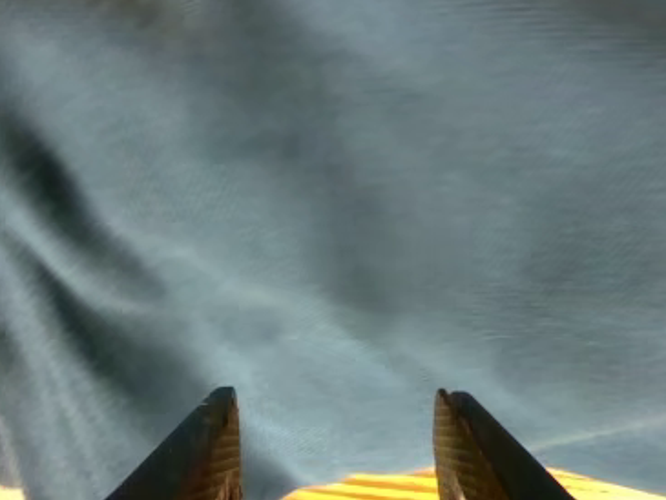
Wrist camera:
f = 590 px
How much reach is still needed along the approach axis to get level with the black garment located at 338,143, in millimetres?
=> Around 60 mm forward.
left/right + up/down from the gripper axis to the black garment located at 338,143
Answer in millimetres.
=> Move 3 mm left and 25 mm up.
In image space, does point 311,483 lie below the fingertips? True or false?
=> True.
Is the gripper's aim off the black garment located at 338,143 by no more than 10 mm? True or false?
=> false
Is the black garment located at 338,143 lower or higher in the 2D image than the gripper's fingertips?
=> In the 2D image, the black garment located at 338,143 appears higher than the gripper's fingertips.
